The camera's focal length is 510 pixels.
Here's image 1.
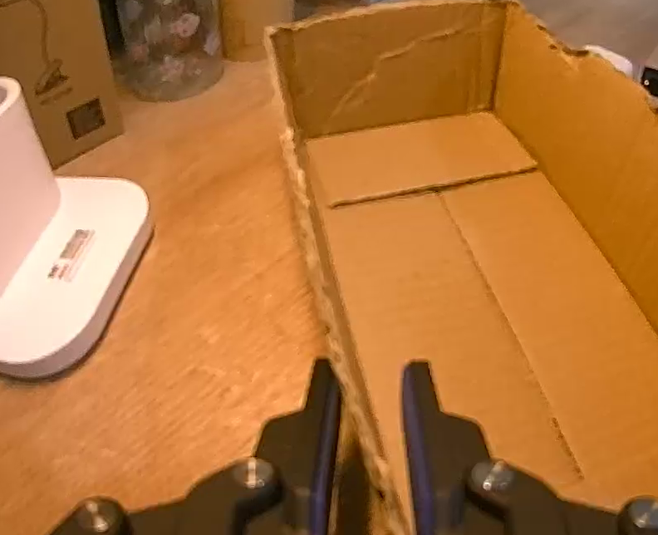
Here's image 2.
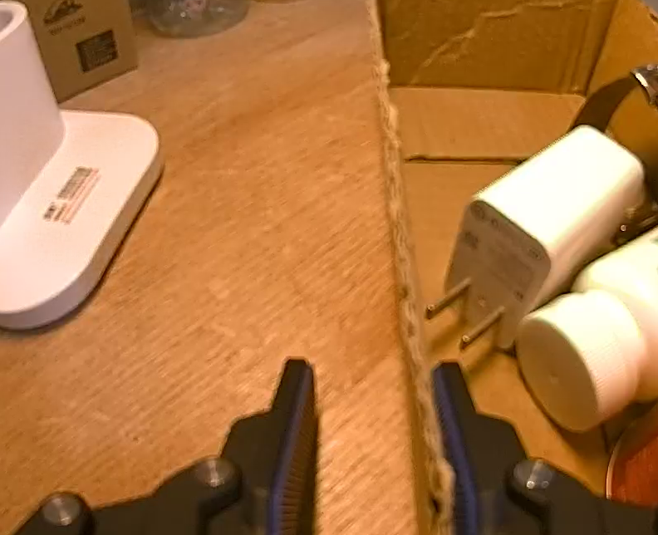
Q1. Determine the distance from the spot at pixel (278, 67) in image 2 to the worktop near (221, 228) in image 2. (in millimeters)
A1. As the crow flies, the spot at pixel (278, 67) in image 2 to the worktop near (221, 228) in image 2 is 114 mm.

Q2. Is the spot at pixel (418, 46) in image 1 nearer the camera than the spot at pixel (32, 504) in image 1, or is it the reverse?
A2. Of the two, the spot at pixel (418, 46) in image 1 and the spot at pixel (32, 504) in image 1, the one nearest the camera is the spot at pixel (32, 504) in image 1.

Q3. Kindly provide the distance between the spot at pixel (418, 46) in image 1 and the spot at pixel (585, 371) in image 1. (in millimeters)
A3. The spot at pixel (418, 46) in image 1 and the spot at pixel (585, 371) in image 1 sit about 162 mm from each other.

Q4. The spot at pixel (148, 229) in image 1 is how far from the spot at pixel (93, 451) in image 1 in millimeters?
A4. Going straight from the spot at pixel (93, 451) in image 1 to the spot at pixel (148, 229) in image 1 covers 97 mm.

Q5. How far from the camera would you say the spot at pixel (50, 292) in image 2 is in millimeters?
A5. The spot at pixel (50, 292) in image 2 lies at roughly 142 mm from the camera.

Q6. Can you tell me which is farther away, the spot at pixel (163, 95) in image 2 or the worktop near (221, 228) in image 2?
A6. Between the spot at pixel (163, 95) in image 2 and the worktop near (221, 228) in image 2, the greater distance from the camera belongs to the spot at pixel (163, 95) in image 2.

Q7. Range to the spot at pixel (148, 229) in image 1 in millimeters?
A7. The spot at pixel (148, 229) in image 1 appears at a camera distance of 206 mm.

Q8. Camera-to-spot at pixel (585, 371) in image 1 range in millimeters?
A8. The camera's distance to the spot at pixel (585, 371) in image 1 comes out to 155 mm.

